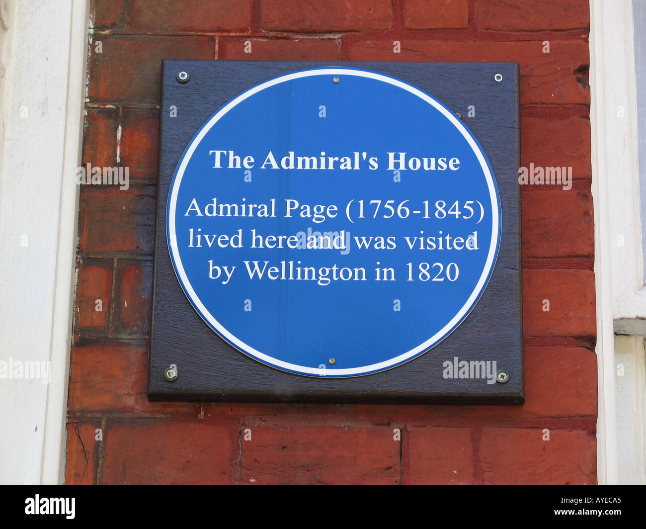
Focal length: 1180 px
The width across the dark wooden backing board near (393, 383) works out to 34.0 centimeters.
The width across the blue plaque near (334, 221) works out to 30.0 centimeters.
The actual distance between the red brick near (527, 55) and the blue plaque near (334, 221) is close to 25.4 centimeters.
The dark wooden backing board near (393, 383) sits 103.9 centimeters from the camera.
